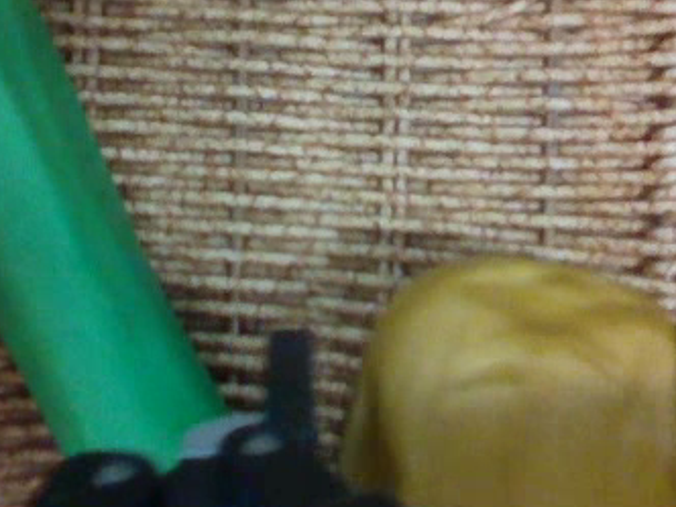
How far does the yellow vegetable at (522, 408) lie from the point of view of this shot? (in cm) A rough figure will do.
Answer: 18 centimeters
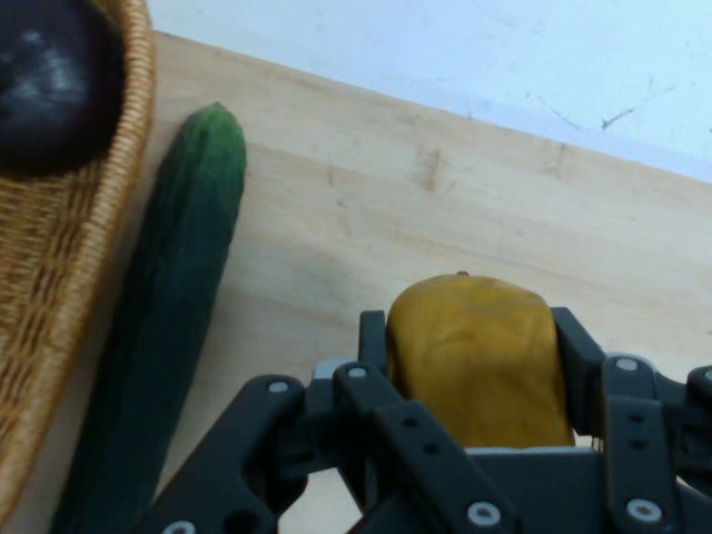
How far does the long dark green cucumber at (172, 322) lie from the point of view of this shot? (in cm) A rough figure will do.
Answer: 28 centimeters
